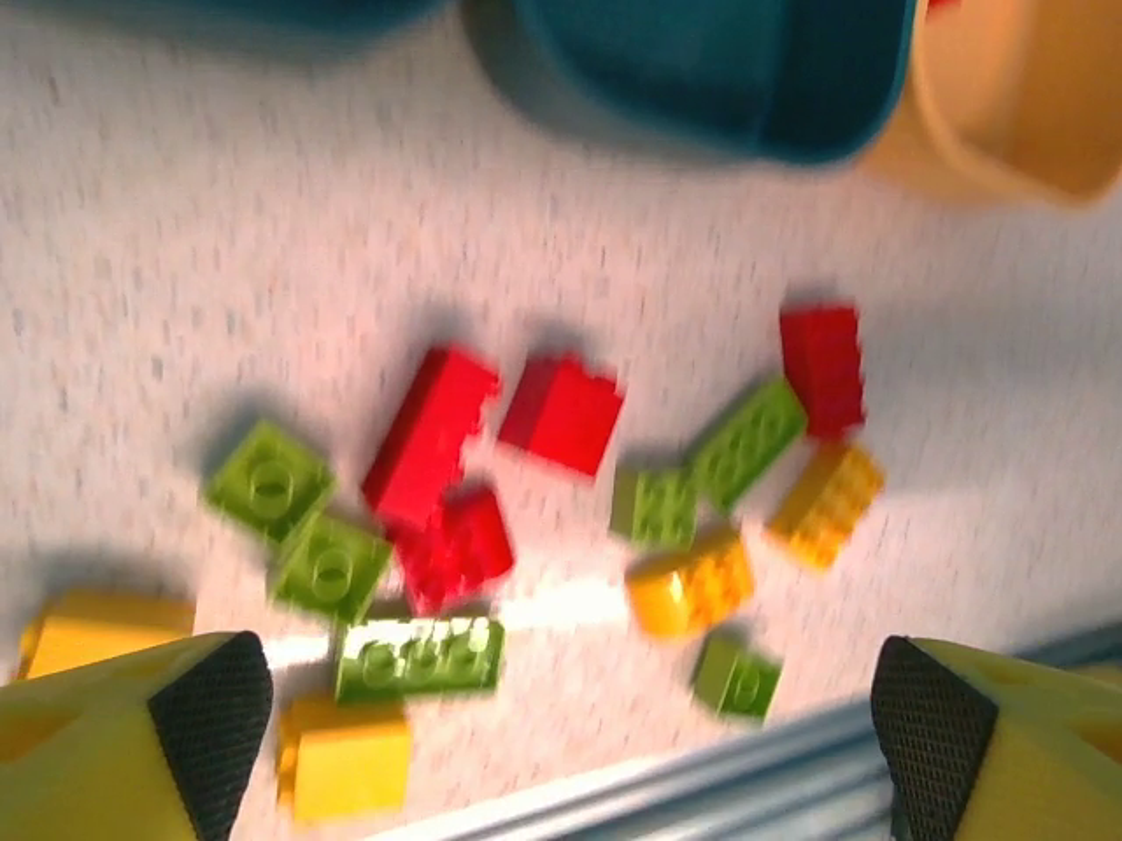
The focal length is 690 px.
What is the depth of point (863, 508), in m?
0.340
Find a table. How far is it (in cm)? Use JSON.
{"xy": [211, 228], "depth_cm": 22.3}
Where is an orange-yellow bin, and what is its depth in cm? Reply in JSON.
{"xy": [1017, 123], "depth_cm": 37.2}
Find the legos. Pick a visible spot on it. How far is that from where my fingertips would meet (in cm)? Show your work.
Where the fingertips would meet: at (570, 670), depth: about 9.3 cm
Legos: at (561, 412), depth: about 25.1 cm
Ahead = object depth - fingertip depth = 25.1 - 9.3 = 15.8 cm
Right of the fingertips: about -0.1 cm
Down from the fingertips: about -3.7 cm
Total distance = sqrt(ahead^2 + right^2 + down^2) = sqrt(15.8^2 + (-0.1)^2 + (-3.7)^2) = 16.2 cm
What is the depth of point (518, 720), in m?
0.294
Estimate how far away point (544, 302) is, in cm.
27.7
